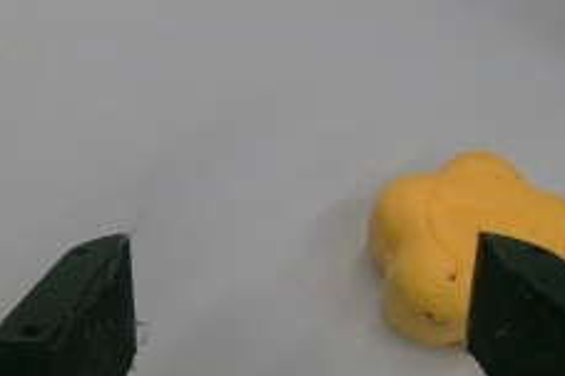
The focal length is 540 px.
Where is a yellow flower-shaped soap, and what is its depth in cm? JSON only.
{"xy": [434, 207], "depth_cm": 15.9}
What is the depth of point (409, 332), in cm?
16.4
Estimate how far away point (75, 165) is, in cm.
21.4
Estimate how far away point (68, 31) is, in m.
0.258
